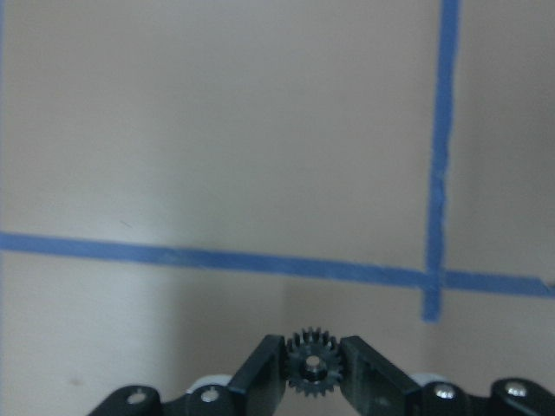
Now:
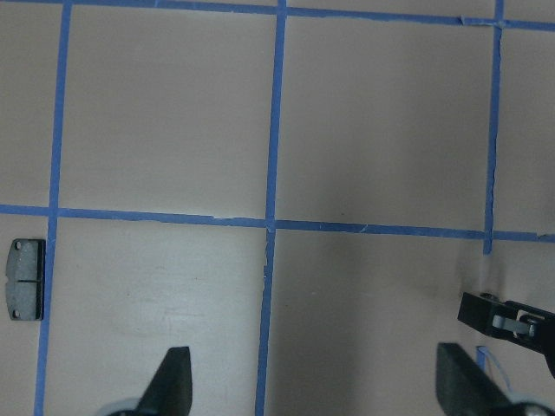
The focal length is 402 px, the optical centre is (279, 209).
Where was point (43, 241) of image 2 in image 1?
out of view
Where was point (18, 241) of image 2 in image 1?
out of view
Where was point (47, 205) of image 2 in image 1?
out of view
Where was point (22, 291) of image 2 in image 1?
out of view
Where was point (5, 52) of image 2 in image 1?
out of view
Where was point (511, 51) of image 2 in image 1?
out of view
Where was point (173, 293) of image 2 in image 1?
out of view
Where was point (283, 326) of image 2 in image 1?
out of view
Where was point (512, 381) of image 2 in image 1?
out of view
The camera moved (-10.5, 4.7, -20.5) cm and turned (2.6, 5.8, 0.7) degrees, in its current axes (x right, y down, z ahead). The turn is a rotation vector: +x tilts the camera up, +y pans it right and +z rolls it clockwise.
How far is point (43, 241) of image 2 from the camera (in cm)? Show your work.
Match in image 1: out of view, so can't triangulate
Depth ~ 44.0 cm
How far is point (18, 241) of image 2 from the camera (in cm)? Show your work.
Match in image 1: out of view, so can't triangulate
Depth ~ 43.8 cm
